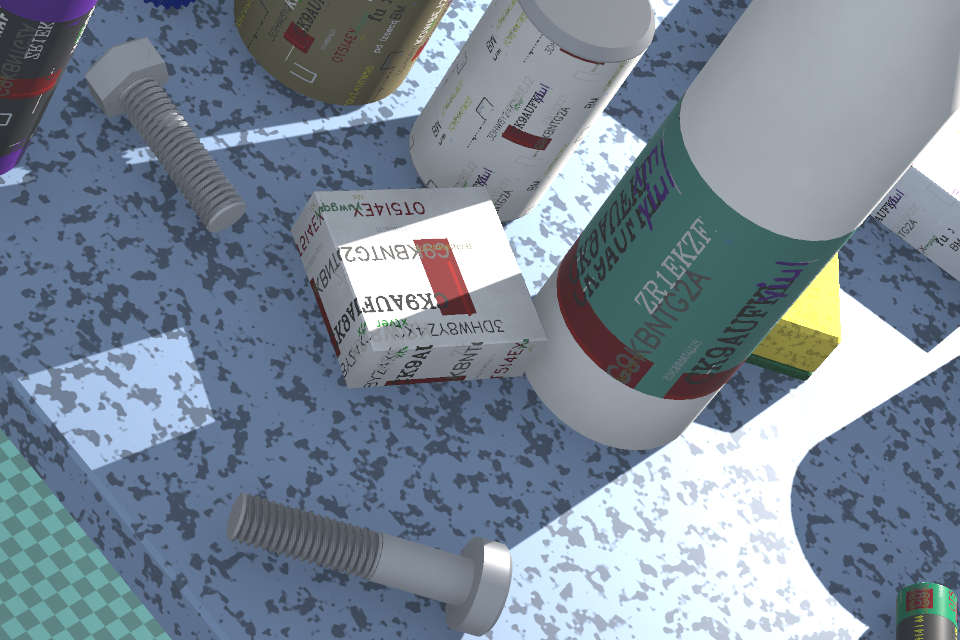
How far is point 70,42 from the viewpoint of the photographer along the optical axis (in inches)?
44.31

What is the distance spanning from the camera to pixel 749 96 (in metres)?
1.093

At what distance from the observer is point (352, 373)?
118.9cm

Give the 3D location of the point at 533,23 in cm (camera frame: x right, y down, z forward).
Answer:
(2.2, -12.3, 119.2)

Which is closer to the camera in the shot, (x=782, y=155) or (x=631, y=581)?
(x=782, y=155)

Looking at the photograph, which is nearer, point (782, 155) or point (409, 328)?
point (782, 155)

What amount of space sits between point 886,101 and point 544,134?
0.206 m

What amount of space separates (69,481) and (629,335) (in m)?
0.237

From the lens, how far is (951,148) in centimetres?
138.2

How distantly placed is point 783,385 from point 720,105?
22.7 cm

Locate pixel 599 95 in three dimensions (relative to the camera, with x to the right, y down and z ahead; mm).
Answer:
(51, -95, 1218)

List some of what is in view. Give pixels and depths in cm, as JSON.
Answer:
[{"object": "bolt", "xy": [163, 128], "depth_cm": 120.5}]

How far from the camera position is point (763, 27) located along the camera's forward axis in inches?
42.69

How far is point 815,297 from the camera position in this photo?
4.240 feet

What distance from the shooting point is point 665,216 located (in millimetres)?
1145

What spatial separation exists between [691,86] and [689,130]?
2.3cm

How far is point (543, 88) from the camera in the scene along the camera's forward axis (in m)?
1.209
